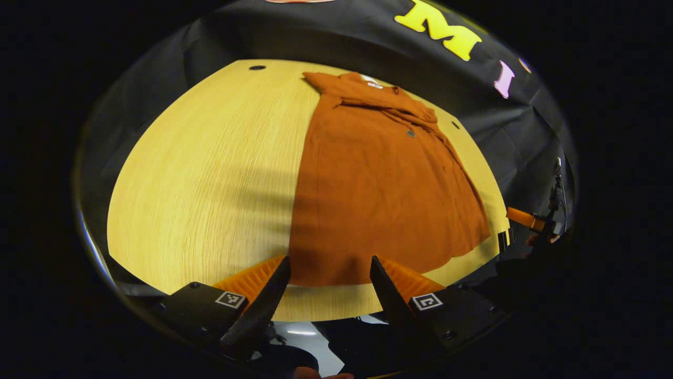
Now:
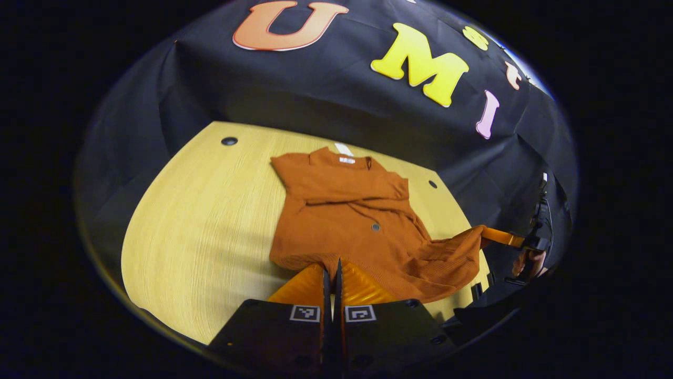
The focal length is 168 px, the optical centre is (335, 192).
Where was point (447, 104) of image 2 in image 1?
[466, 59]
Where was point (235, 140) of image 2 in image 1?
[263, 67]
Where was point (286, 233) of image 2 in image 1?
[323, 120]
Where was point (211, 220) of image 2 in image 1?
[241, 112]
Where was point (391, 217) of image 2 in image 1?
[423, 132]
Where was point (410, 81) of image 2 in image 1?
[431, 35]
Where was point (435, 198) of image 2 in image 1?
[459, 136]
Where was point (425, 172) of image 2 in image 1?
[447, 114]
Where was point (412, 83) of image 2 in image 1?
[433, 37]
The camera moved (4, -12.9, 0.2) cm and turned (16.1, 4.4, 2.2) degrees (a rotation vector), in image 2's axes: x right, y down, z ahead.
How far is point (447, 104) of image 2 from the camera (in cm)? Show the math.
Match in image 1: (466, 59)
Lens distortion: too large to triangulate
Depth by eye ≈ 42.3 cm
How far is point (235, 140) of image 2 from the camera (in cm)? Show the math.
Match in image 1: (263, 67)
Lens distortion: too large to triangulate
Depth by eye ≈ 41.2 cm
